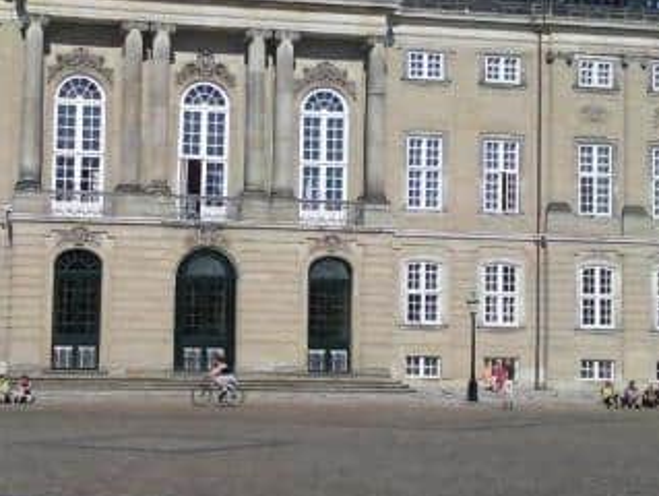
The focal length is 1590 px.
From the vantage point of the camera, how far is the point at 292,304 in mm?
52081

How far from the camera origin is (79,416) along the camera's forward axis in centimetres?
3576

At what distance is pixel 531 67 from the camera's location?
2221 inches

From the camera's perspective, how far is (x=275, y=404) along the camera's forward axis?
45.3 metres

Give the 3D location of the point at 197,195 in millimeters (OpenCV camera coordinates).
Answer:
(-4358, -1737, 52334)

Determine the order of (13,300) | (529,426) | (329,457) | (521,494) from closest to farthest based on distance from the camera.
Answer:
1. (521,494)
2. (329,457)
3. (529,426)
4. (13,300)

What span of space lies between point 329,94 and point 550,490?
3627cm

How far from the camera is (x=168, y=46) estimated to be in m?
51.9

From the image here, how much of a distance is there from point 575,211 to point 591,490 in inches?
1498

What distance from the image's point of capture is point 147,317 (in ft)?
167

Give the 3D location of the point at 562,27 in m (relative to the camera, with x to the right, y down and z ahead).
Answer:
(8.23, -7.77, 56.41)

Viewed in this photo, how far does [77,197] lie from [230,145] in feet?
18.5

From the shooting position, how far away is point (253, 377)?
50920 millimetres

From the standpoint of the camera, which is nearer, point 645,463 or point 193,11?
point 645,463

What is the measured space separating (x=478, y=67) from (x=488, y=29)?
1.35 meters

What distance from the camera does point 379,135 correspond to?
5324 cm

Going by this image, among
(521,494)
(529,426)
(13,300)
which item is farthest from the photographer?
(13,300)

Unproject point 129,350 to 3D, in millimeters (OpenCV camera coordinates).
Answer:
(-6375, 3255, 50511)

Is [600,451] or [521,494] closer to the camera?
[521,494]

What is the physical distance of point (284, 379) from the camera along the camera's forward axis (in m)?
50.9

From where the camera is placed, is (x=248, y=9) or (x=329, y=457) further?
(x=248, y=9)

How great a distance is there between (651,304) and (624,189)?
4.21 meters

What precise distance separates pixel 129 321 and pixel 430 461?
28403 mm
